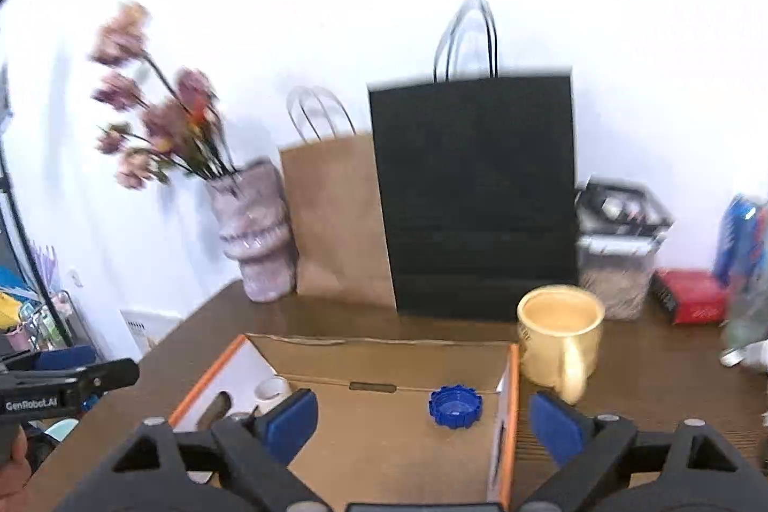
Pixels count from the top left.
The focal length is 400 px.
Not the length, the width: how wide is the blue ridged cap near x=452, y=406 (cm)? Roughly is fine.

About 5 cm, judging by the image.

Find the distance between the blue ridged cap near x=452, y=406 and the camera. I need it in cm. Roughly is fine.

Roughly 40 cm from the viewpoint.

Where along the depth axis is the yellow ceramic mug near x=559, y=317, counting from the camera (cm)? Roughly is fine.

Approximately 45 cm.

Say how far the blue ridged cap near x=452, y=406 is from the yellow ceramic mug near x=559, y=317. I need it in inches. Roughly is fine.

I get 7 in.

